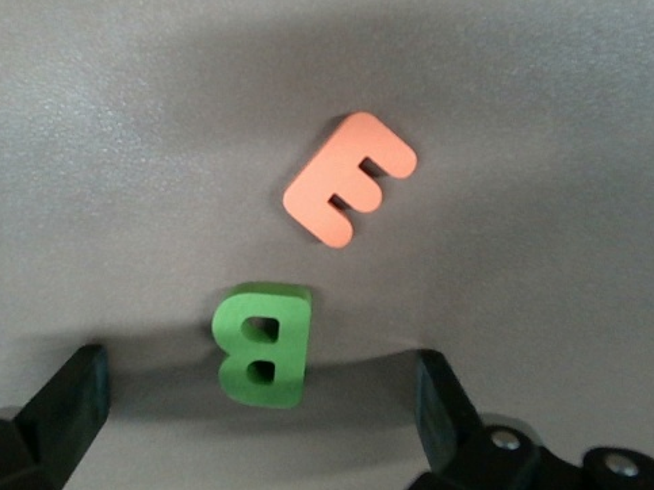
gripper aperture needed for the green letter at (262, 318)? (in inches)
about 0.9 inches
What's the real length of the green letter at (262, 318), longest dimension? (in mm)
about 33 millimeters
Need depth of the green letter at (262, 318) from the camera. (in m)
about 0.145 meters
